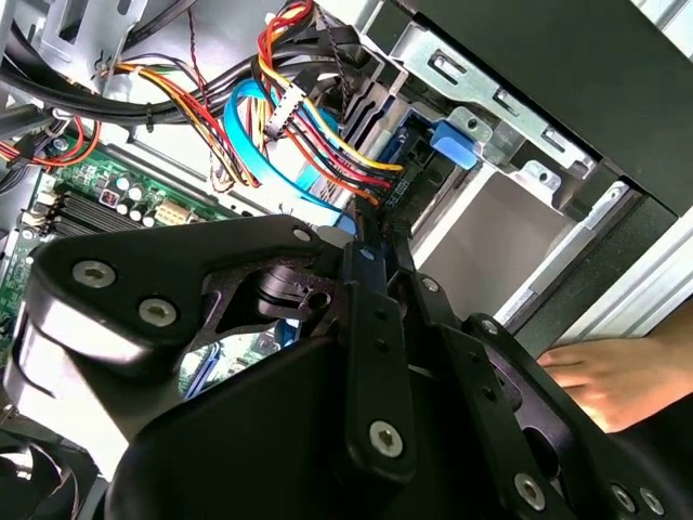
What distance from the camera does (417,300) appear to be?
0.386ft

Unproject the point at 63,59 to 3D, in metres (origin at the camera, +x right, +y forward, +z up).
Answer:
(-0.146, 0.219, 0.103)

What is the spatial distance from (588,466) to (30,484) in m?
0.397

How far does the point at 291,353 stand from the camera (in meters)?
0.083

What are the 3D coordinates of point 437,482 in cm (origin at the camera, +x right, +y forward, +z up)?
(1.5, 7.0, -3.7)

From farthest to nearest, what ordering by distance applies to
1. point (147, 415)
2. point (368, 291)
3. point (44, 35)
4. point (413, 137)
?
point (44, 35) > point (413, 137) > point (368, 291) > point (147, 415)

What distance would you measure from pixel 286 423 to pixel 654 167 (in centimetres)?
15.6

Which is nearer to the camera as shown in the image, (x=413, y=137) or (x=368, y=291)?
(x=368, y=291)

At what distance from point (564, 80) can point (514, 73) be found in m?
0.017

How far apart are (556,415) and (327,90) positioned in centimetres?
23.0

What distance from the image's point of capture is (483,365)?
93mm

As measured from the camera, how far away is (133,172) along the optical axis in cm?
29.5

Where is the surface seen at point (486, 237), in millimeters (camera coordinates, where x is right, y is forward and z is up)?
(83, 251, 12)

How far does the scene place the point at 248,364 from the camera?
38.0 cm

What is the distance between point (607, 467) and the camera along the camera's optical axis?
8.3 centimetres

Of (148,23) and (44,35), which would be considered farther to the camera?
(148,23)

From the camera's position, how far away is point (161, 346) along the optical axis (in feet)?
0.216

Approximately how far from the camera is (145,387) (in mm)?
70

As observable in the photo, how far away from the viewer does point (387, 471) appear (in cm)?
6.0

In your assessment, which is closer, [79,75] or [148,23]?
[79,75]

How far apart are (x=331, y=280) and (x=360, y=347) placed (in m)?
0.036

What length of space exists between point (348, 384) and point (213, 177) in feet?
0.827

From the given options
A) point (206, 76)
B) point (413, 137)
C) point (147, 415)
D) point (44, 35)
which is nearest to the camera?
point (147, 415)
